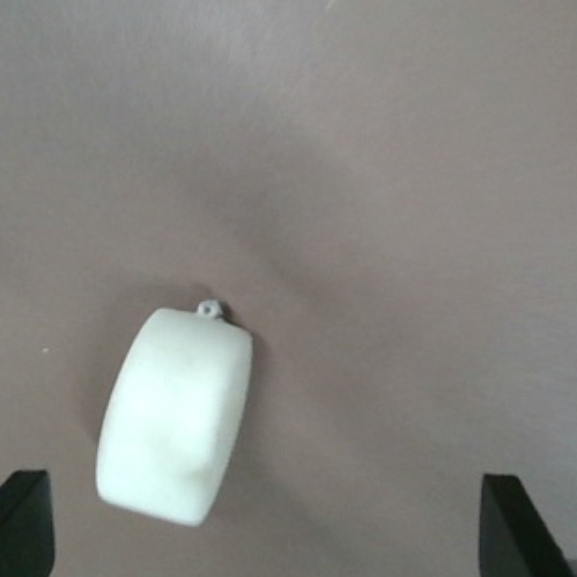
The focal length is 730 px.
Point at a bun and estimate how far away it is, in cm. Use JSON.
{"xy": [177, 413], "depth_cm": 20.2}
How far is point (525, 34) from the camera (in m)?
0.23
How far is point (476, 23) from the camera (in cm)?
22.5
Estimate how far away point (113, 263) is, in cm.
24.1
